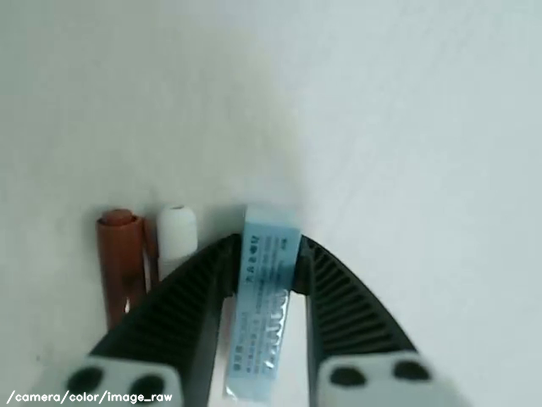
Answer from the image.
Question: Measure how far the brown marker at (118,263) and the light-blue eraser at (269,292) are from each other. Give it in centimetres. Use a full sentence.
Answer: Taking depth into account, the brown marker at (118,263) and the light-blue eraser at (269,292) are 5.2cm apart.

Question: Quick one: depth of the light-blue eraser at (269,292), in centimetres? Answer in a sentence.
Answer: The distance between the camera and the light-blue eraser at (269,292) comes out to 12.8cm.

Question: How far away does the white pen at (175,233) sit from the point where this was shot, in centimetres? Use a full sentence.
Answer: The white pen at (175,233) appears at a camera distance of 13.0cm.

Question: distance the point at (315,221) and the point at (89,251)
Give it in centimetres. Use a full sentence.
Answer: The distance of the point at (315,221) from the point at (89,251) is about 8.3cm.

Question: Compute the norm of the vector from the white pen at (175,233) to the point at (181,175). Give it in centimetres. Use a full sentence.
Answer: From the white pen at (175,233) to the point at (181,175) it is 2.0cm.

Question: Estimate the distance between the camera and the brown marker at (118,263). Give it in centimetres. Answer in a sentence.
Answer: The distance between the camera and the brown marker at (118,263) comes out to 13.2cm.

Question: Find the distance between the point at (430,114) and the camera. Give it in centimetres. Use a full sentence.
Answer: The estimated depth of the point at (430,114) from the camera is 14.5cm.

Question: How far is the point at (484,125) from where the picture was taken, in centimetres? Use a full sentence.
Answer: The range from the camera to the point at (484,125) is 15.1cm.

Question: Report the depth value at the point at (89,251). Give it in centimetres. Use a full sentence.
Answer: The picture puts the point at (89,251) at a depth of 13.6cm.

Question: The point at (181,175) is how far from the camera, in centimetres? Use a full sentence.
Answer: The z-distance from the camera to the point at (181,175) is 13.4cm.

